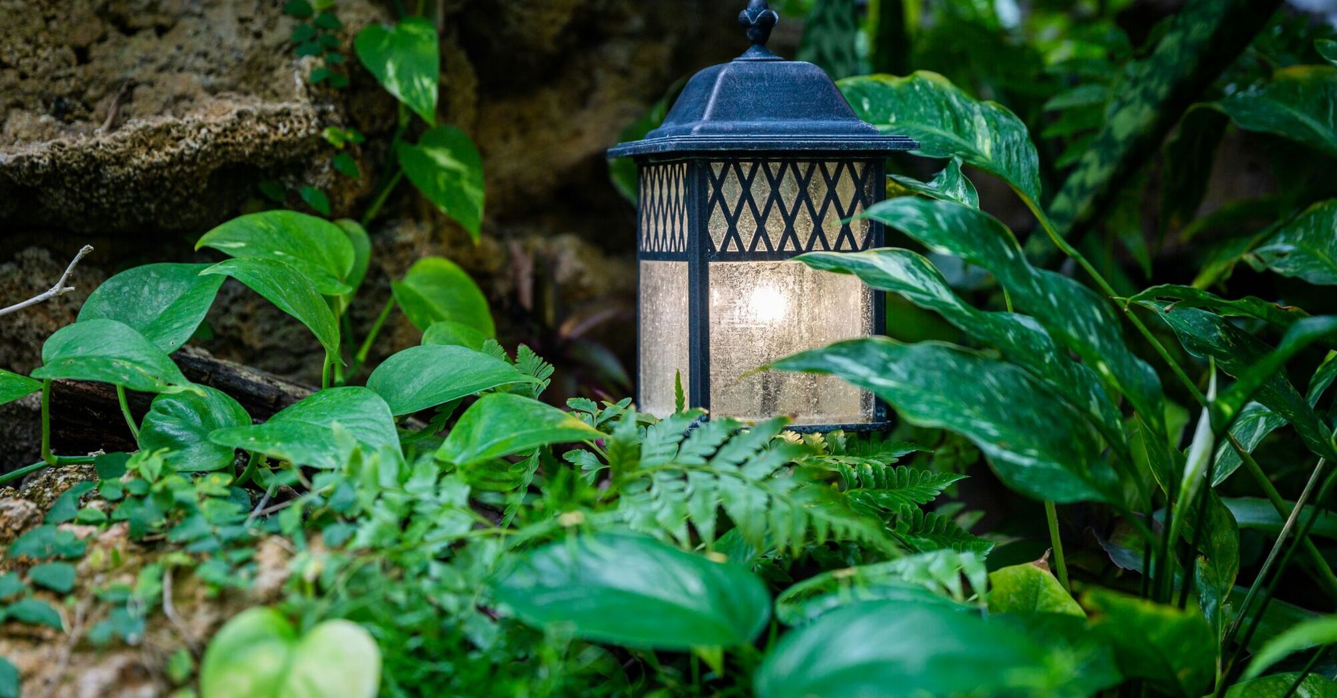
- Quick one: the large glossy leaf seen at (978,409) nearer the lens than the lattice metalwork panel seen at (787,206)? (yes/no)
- yes
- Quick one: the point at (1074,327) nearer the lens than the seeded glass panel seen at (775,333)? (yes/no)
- yes
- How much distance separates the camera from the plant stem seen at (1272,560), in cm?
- about 81.0 cm
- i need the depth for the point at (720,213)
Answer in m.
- about 0.871 m
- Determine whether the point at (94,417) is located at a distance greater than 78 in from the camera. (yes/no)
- no
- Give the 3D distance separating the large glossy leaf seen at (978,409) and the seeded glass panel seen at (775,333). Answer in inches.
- about 10.6 in
